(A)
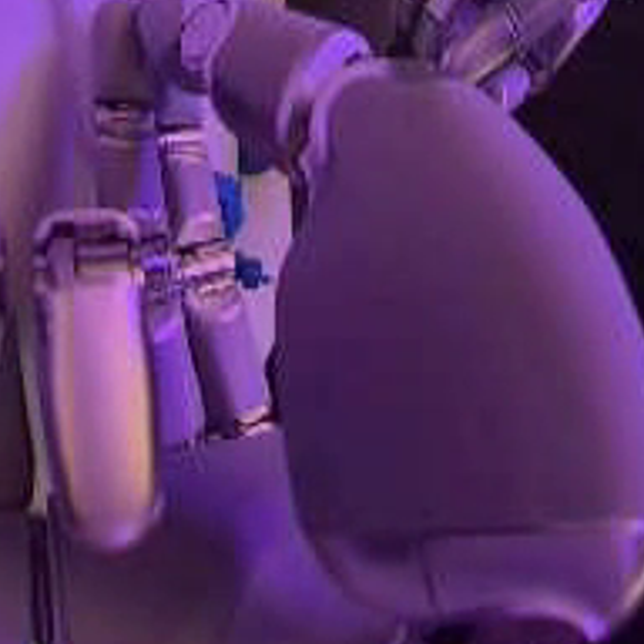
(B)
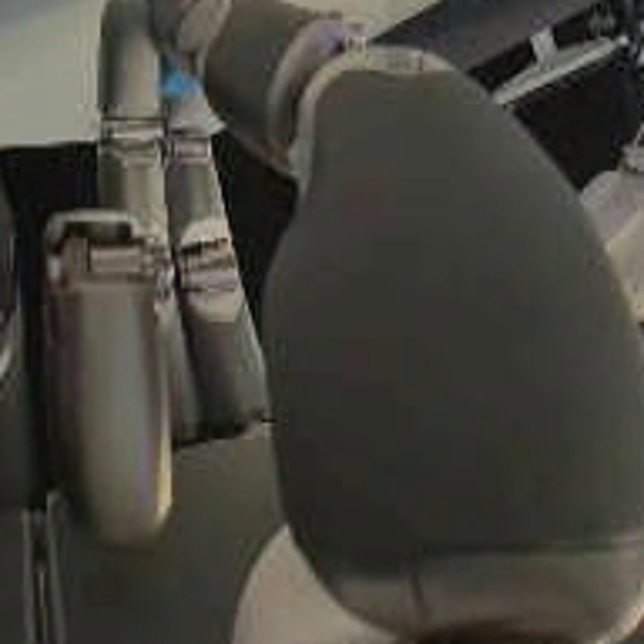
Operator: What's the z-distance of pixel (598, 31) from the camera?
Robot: 1193 millimetres, roughly.
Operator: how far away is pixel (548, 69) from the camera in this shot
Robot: Around 1263 millimetres.
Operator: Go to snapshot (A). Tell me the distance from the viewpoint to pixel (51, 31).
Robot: It's roughly 98 millimetres from the lens.
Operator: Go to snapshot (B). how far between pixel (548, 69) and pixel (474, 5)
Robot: Estimated: 1174 millimetres.
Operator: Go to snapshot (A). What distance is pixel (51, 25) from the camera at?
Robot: Pixel (51, 25) sits about 97 millimetres away.
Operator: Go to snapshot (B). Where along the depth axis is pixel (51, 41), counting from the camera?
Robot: Close to 149 millimetres.
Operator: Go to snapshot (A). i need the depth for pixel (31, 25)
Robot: The depth is 91 millimetres.
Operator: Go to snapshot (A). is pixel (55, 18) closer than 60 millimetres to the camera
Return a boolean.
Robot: false
